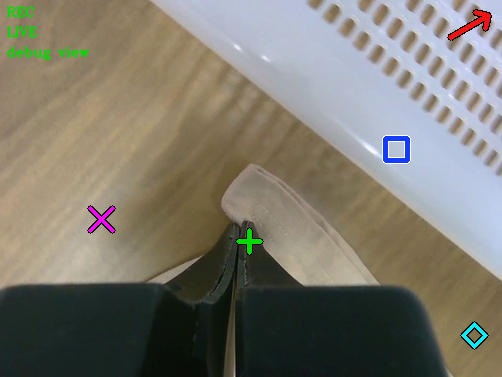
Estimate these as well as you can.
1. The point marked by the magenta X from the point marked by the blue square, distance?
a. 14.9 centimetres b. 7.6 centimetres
a. 14.9 centimetres
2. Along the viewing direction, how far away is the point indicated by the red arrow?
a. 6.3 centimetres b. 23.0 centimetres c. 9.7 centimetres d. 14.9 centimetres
d. 14.9 centimetres
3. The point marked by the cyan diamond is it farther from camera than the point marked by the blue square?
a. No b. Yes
b. Yes
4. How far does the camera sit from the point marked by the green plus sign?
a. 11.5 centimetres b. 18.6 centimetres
a. 11.5 centimetres
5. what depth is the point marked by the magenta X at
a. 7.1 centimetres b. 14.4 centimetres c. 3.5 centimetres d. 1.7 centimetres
b. 14.4 centimetres
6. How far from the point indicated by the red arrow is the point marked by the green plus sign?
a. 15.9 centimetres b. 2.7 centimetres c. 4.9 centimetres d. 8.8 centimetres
a. 15.9 centimetres
